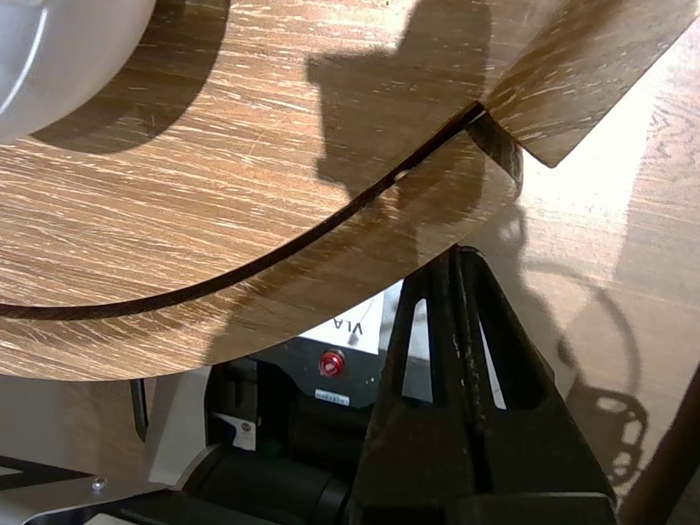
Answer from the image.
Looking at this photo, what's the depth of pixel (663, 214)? Around 56.5cm.
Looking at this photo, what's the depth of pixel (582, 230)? Around 60.5cm.
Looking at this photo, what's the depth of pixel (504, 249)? Around 65.2cm.
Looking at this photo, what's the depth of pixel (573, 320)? Around 64.6cm.
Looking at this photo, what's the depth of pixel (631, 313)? Around 61.7cm.
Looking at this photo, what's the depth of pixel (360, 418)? Around 55.2cm.
